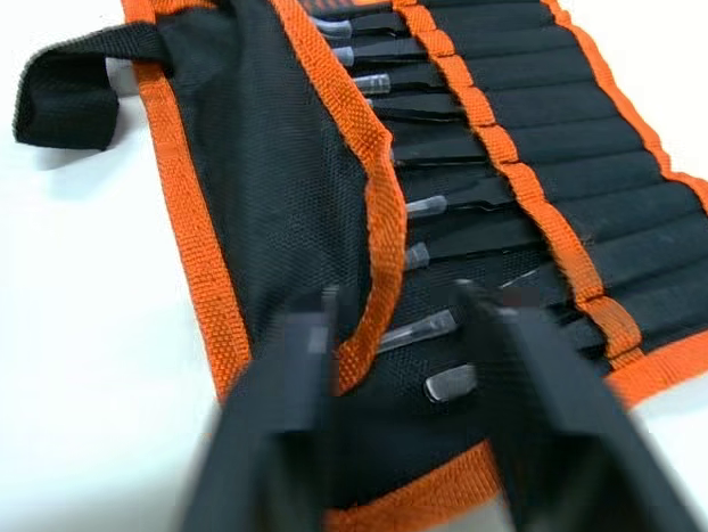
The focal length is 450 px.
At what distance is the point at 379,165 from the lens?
0.415ft

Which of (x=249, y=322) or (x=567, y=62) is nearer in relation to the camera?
(x=249, y=322)

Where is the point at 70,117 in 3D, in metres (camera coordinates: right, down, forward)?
(-0.081, -0.042, 0.128)

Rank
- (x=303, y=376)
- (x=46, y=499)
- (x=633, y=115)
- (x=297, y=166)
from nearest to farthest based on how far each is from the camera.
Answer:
(x=303, y=376), (x=46, y=499), (x=297, y=166), (x=633, y=115)

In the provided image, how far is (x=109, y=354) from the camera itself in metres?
0.110

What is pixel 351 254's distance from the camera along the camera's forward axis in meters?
0.115

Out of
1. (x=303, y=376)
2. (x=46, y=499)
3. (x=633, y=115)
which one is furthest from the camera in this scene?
(x=633, y=115)

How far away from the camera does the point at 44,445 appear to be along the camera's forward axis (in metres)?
0.100

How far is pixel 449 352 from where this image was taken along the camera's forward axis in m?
0.110

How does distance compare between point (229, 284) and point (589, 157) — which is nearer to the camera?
point (229, 284)

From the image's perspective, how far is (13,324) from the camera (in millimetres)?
110

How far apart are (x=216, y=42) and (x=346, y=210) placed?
0.251 feet

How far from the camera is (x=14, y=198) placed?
125mm

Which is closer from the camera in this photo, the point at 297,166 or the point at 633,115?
the point at 297,166

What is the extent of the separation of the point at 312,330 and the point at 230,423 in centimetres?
2.0

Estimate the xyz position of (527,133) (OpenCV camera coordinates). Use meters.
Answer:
(0.058, -0.044, 0.149)

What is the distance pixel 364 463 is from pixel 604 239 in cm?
9.6

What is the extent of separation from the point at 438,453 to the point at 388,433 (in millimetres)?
12

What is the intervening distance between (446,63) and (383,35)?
2.6 centimetres

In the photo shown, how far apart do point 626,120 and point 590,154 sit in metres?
0.028

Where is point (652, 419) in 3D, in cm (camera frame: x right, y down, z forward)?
(7.9, 4.1, 11.6)

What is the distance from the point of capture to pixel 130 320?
0.114 metres

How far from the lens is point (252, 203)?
0.117 meters
